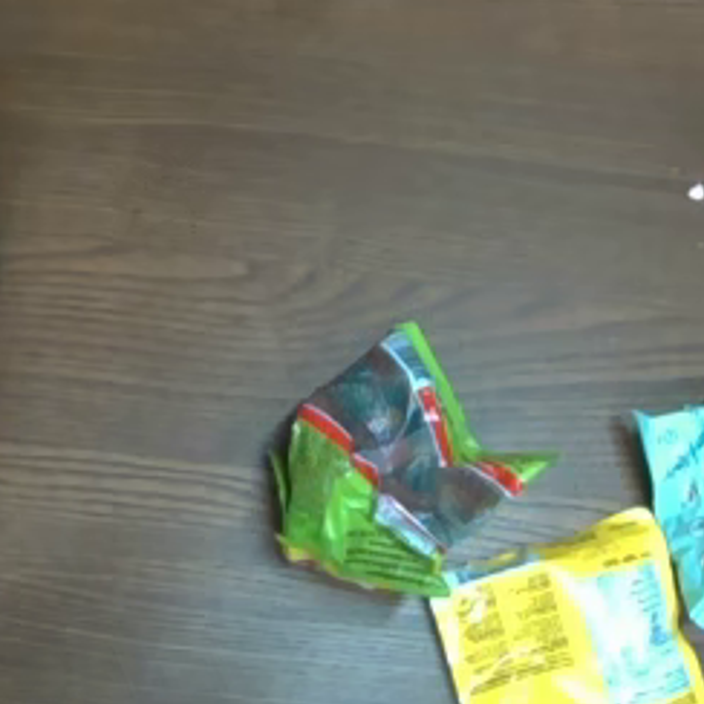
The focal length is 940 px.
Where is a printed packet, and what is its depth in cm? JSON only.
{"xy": [390, 477], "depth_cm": 47.5}
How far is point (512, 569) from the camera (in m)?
0.50
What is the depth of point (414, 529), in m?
0.47
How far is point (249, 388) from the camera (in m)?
0.53
